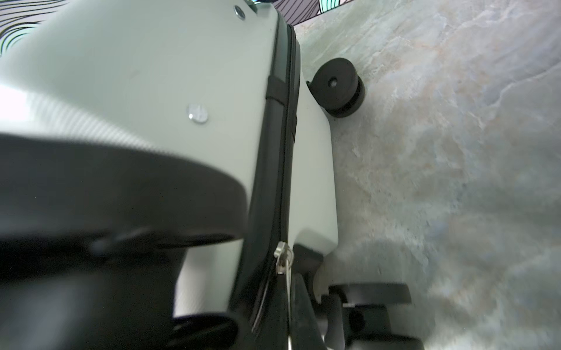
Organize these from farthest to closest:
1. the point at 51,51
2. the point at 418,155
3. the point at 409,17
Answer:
the point at 409,17
the point at 418,155
the point at 51,51

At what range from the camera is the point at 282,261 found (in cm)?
9.3

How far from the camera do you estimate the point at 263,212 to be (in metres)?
0.10

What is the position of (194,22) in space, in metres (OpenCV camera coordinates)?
(-0.051, -0.081, 0.112)

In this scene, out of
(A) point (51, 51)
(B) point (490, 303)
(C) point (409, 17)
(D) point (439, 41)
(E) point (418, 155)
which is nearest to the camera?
(A) point (51, 51)

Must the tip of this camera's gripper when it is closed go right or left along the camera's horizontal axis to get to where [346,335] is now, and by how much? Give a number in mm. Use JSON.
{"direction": "right", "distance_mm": 41}

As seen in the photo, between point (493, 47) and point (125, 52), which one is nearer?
point (125, 52)

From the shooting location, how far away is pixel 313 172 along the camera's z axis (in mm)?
180

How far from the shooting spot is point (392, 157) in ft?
0.66

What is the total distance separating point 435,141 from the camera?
0.18 m

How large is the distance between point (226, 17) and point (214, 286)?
0.16 metres

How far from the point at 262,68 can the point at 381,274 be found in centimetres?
18.2

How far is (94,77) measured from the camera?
0.07 meters

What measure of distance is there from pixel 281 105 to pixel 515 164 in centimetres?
17.9

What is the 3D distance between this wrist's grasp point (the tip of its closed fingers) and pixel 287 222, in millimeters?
32

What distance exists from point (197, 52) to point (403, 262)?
0.20 meters

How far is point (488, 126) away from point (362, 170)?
0.347 ft

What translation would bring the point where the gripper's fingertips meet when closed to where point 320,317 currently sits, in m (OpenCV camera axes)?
(0.025, 0.044, 0.043)

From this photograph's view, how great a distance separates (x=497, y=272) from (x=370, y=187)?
10.1cm

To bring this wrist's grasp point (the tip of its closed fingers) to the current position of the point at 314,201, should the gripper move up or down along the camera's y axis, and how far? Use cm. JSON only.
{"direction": "up", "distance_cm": 2.9}

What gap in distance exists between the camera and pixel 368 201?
19.7 cm

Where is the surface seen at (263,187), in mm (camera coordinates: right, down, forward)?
(-11, 7, 107)

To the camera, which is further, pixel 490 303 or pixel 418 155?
pixel 418 155

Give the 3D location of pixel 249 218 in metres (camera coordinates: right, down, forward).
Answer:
(-0.017, 0.020, 0.095)

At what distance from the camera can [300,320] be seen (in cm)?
6.6

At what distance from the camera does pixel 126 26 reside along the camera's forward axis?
83 mm
